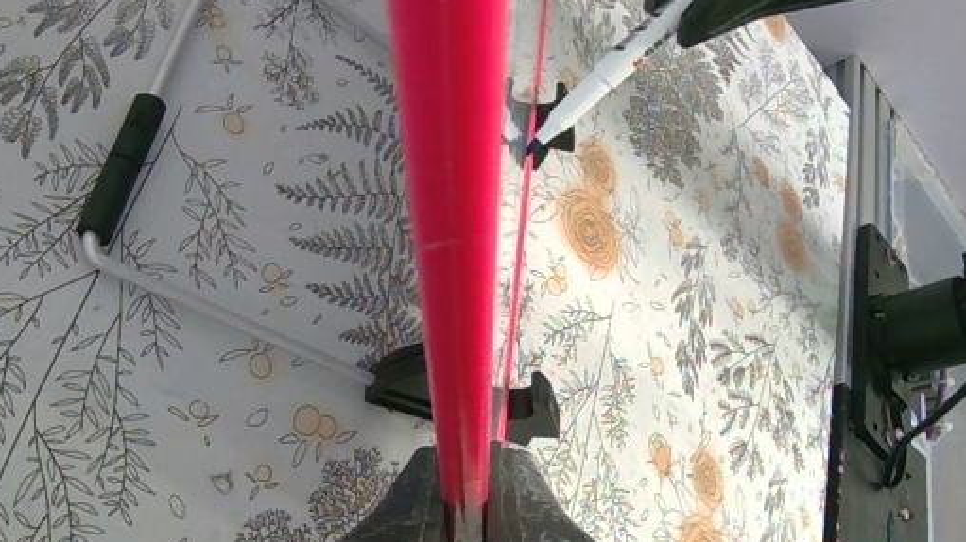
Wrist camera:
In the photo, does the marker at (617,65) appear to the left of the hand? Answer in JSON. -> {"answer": false}
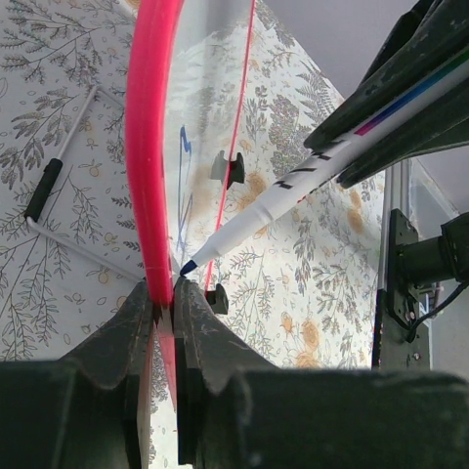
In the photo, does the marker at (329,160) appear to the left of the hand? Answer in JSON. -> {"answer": false}
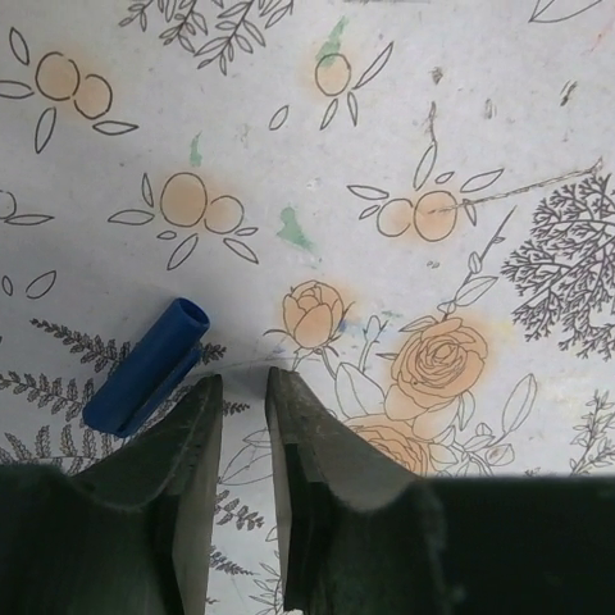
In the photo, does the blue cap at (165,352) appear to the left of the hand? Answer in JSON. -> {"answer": true}
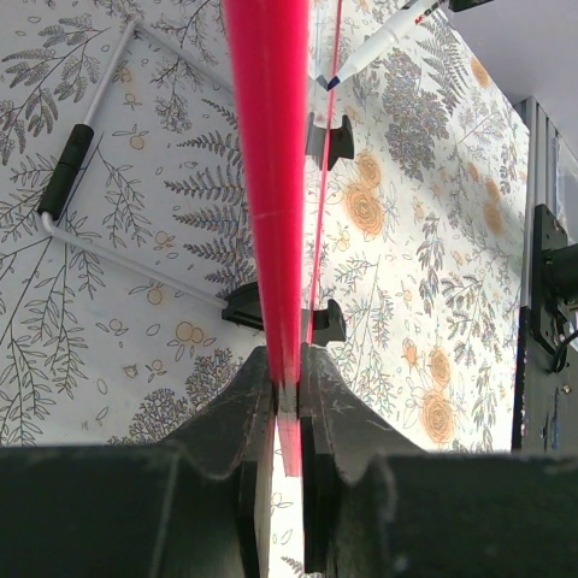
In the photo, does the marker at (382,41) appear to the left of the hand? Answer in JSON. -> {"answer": false}
